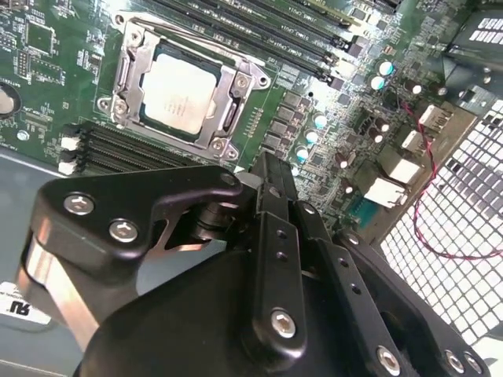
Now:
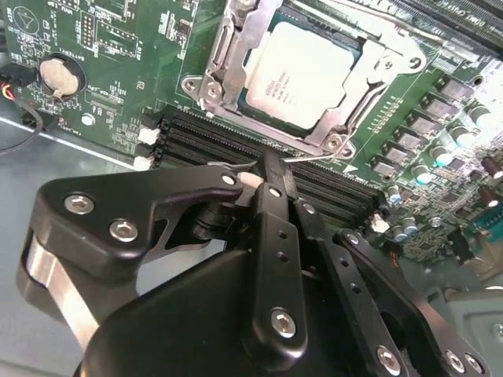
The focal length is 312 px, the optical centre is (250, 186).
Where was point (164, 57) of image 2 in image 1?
[83, 83]
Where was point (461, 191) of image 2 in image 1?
[329, 184]
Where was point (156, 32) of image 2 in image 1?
[75, 64]
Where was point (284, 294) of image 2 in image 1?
on the gripper
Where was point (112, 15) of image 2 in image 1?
[42, 52]
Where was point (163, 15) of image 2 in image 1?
[79, 52]
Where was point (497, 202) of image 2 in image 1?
[352, 189]
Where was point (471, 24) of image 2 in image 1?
[292, 55]
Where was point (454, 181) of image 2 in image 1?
[321, 176]
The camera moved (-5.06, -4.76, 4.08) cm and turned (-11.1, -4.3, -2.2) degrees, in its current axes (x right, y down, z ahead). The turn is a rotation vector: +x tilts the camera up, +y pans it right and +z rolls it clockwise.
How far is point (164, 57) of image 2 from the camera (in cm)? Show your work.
Match in image 1: (83, 83)
Lens distortion: small
Without the rotation = (83, 83) rotated by (11.1, 4.3, 2.2) degrees = (104, 9)
Disparity in x = 104 − 164 = -60 px
Pixels from centre = 104 − 250 = -146 px
Depth = (focal length × move right − pixels from centre × move ahead) ÷ disparity = (312 × (-5.06) − (-146) × 4.08) ÷ (-60) = (-1578.72 − (-595.68)) ÷ (-60) = -983.04 ÷ (-60) = 16.4 cm
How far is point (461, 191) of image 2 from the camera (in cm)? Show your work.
Match in image 1: (329, 184)
Lens distortion: small
Without the rotation = (329, 184) rotated by (11.1, 4.3, 2.2) degrees = (358, 126)
Disparity in x = 358 − 461 = -103 px
Pixels from centre = 358 − 250 = 108 px
Depth = (focal length × move right − pixels from centre × move ahead) ÷ disparity = (312 × (-5.06) − 108 × 4.08) ÷ (-103) = (-1578.72 − 440.64) ÷ (-103) = -2019.36 ÷ (-103) = 19.6 cm
